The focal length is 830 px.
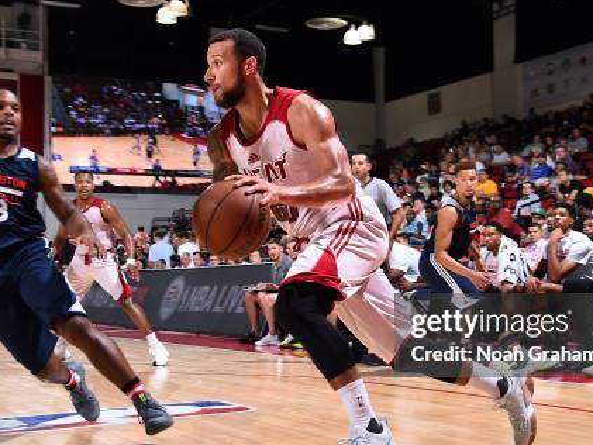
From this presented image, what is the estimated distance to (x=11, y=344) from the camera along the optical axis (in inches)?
147

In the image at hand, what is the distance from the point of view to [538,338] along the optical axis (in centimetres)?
750

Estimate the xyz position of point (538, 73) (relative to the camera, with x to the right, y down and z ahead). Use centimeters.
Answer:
(578, -355, 1974)

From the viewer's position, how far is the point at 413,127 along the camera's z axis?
24.0m

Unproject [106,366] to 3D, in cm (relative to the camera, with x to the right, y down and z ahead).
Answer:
(-83, 63, 364)

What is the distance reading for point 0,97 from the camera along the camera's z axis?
3.83 meters

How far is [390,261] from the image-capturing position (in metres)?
8.67

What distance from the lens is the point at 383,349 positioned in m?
3.37

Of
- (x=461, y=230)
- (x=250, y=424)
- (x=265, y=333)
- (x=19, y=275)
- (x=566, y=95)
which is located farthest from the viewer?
(x=566, y=95)

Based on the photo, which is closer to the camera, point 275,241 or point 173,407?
point 173,407

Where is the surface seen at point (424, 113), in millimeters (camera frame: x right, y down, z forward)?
(3633, -3091, 23485)

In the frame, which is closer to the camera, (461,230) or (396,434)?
(396,434)

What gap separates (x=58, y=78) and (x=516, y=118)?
37.9ft

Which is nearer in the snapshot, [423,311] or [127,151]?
[423,311]

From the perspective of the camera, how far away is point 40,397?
18.9 ft

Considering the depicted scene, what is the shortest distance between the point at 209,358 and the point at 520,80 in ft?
46.5

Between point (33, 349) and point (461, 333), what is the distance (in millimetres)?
4463

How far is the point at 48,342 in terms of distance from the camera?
3788 mm

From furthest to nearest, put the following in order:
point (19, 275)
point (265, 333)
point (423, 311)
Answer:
point (265, 333), point (423, 311), point (19, 275)

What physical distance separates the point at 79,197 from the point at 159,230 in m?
9.49

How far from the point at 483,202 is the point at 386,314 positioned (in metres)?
10.6

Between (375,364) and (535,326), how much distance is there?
1.59 meters

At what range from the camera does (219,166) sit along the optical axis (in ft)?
11.5
